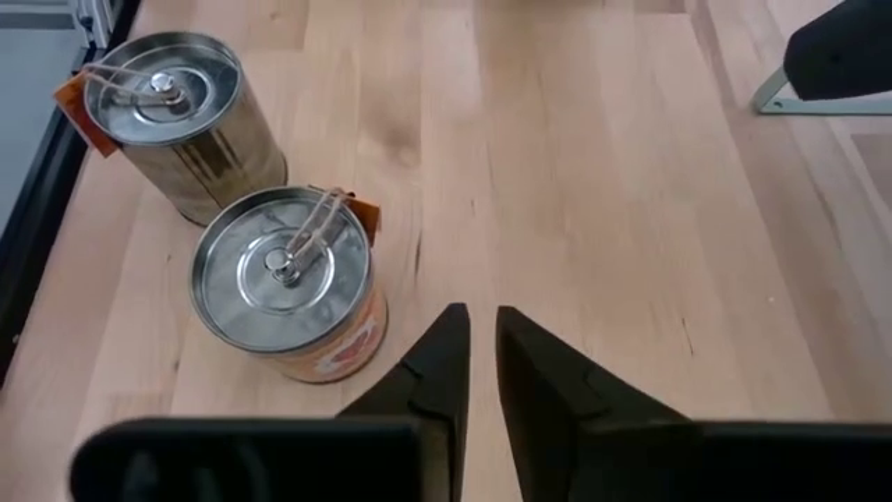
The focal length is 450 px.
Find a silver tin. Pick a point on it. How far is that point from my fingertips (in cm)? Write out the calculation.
Where the fingertips would meet: at (488, 327), depth ≈ 10.9 cm
Silver tin: at (193, 137), depth ≈ 21.8 cm
Forward = object depth − fingertip depth = 21.8 − 10.9 = 10.9 cm
Right of the fingertips ≈ -13.3 cm
Down from the fingertips ≈ -7.3 cm
Straight-line distance = √(forward² + right² + down²) = √(10.9² + (-13.3)² + (-7.3)²) = 18.7 cm
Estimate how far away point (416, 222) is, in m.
0.300
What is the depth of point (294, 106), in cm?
33.6
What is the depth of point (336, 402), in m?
0.252
